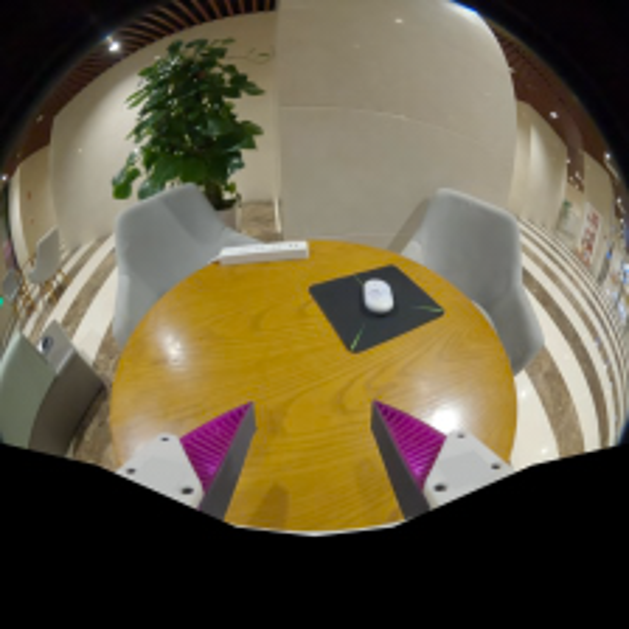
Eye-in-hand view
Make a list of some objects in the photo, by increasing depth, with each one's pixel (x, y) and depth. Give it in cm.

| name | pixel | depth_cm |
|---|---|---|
| white computer mouse | [377, 293] | 49.2 |
| black mouse pad | [341, 301] | 51.4 |
| white power strip | [276, 251] | 62.0 |
| gray chair | [470, 242] | 94.8 |
| gray chair | [167, 237] | 97.6 |

